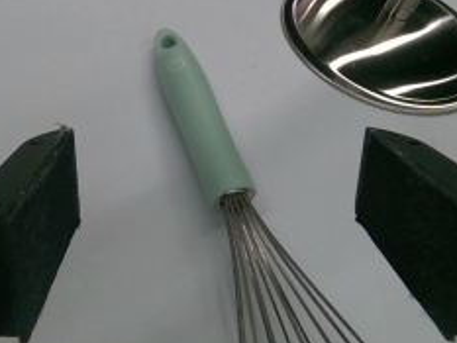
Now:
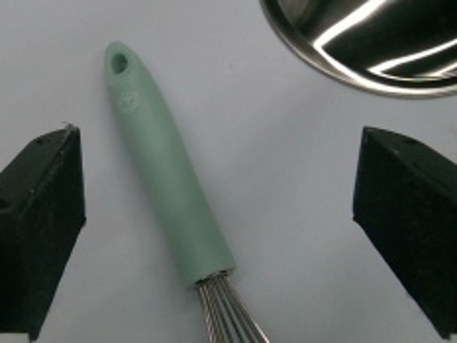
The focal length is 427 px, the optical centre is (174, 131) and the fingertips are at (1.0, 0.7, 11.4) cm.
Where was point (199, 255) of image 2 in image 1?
[223, 170]
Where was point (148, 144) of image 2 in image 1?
[189, 94]
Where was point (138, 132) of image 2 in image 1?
[181, 86]
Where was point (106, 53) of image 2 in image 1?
[156, 36]
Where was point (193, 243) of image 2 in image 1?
[218, 157]
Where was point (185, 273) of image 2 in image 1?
[209, 191]
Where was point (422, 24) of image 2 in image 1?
[412, 60]
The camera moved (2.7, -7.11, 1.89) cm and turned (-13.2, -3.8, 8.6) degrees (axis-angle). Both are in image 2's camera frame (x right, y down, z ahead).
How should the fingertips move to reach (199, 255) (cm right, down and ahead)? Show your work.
Same point in image 1: (223, 170)
Lens distortion: small
Corrected for the turn = (223, 170) rotated by (13.2, 3.8, -8.6) degrees = (250, 61)
Shift in y = 61 - 255 = -194 px
Pixels from centre = 61 - 131 = -70 px
Depth = (focal length × move down - pixels from centre × move ahead) / shift = (427 × (-7.11) - (-70) × 1.89) / (-194) = (-3035.97 - (-132.3)) / (-194) = -2903.67 / (-194) = 15.0 cm
Right of the camera = (x - centre x) × depth / focal length = (199 - 174) × 15.0 / 427 = 0.9 cm
Down from the camera = (y - centre y) × depth / focal length = (255 - 131) × 15.0 / 427 = 4.4 cm
From the fingertips = (right, down, depth) - fingertips = (0.9, 4.4, 15.0) - (1.0, 0.7, 11.4) = (-0.1, 3.7, 3.6) cm
Is that point where the fingertips would close? no
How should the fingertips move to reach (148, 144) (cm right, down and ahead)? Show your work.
Same point in image 1: (189, 94)
Lens distortion: small
Corrected for the turn = (189, 94) rotated by (13.2, 3.8, -8.6) degrees = (205, -13)
Shift in y = -13 - 144 = -157 px
Pixels from centre = -13 - 131 = -144 px
Depth = (focal length × move down - pixels from centre × move ahead) / shift = (427 × (-7.11) - (-144) × 1.89) / (-157) = (-3035.97 - (-272.16)) / (-157) = -2763.81 / (-157) = 17.6 cm
Right of the camera = (x - centre x) × depth / focal length = (148 - 174) × 17.6 / 427 = -1.1 cm
Down from the camera = (y - centre y) × depth / focal length = (144 - 131) × 17.6 / 427 = 0.5 cm
From the fingertips = (right, down, depth) - fingertips = (-1.1, 0.5, 17.6) - (1.0, 0.7, 11.4) = (-2.1, -0.2, 6.2) cm
Is that point where the fingertips would close? no
